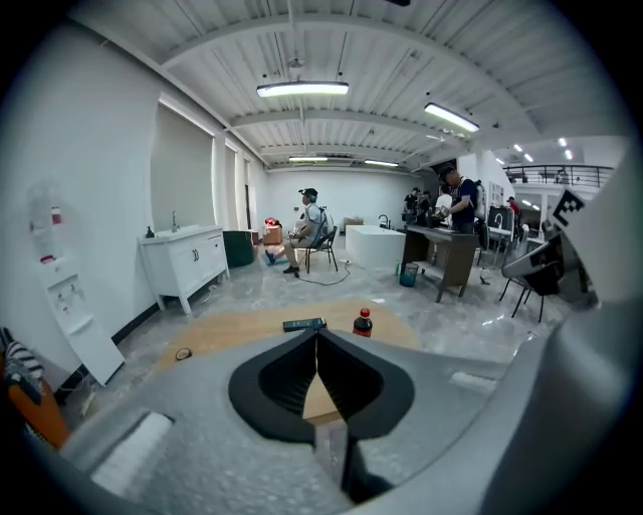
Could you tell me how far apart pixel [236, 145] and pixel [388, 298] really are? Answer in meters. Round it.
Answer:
Roughly 4.38 meters.
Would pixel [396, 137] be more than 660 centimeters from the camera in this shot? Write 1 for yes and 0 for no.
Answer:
0
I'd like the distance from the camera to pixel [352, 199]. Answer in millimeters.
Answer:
5311 millimeters from the camera.
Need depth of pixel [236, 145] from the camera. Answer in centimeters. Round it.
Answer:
292 centimeters.
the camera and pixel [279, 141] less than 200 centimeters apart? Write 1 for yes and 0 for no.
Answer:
0
